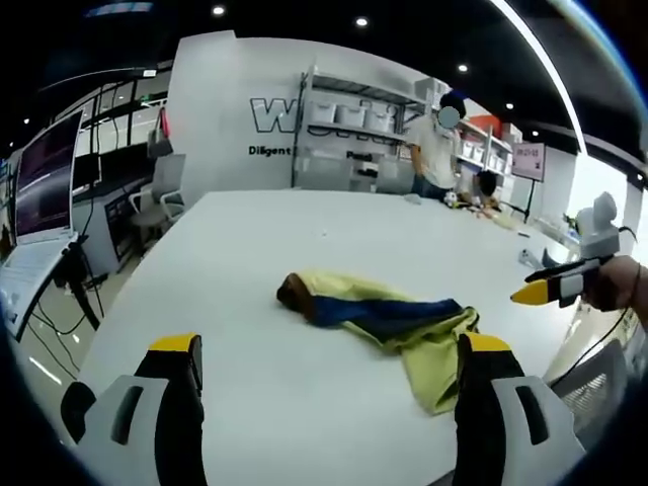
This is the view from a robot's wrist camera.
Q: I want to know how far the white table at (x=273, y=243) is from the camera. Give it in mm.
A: ~522 millimeters
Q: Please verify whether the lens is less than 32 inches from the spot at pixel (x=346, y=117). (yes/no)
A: No
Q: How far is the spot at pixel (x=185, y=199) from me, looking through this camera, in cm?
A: ~227.4 centimeters
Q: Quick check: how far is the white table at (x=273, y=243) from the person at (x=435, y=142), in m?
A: ~1.316 meters
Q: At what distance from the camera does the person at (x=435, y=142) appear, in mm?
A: ~1230 millimeters
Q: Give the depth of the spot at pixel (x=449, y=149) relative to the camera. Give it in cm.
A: ~125.0 centimeters
